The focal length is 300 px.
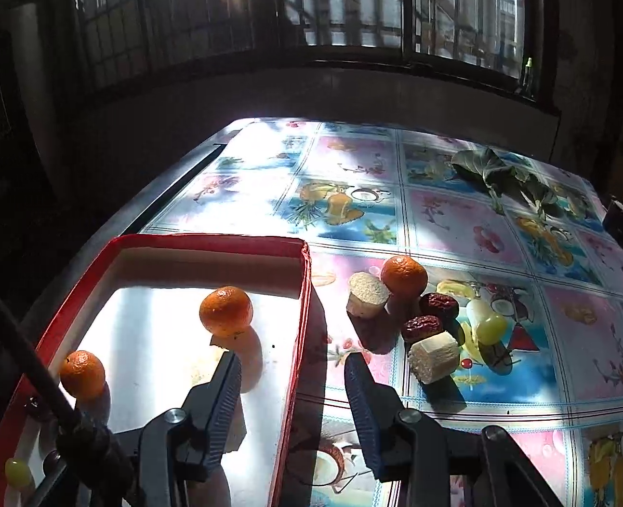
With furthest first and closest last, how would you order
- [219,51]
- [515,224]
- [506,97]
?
1. [219,51]
2. [506,97]
3. [515,224]

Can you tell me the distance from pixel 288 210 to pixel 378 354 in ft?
0.642

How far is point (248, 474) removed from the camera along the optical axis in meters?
0.125

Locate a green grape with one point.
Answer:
[18, 471]

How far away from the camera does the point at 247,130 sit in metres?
0.539

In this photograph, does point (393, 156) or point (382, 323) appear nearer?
point (382, 323)

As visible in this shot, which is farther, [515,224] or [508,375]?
[515,224]

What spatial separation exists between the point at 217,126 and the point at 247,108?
0.589 feet

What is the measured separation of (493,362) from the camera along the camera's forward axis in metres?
0.178

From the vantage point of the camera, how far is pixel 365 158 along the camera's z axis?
17.46 inches

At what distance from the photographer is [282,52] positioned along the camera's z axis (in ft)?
3.664

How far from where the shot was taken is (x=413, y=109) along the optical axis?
1.137m

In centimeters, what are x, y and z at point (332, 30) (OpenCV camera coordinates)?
(11.0, -100.8, 105.6)

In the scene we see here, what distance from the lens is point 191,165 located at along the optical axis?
17.36 inches

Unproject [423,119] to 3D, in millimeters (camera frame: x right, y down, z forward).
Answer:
(498, -599, 1154)

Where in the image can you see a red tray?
(301, 294)

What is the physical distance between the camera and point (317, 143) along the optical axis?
18.78 inches

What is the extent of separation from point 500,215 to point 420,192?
114 millimetres

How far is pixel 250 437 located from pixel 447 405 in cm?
12.4
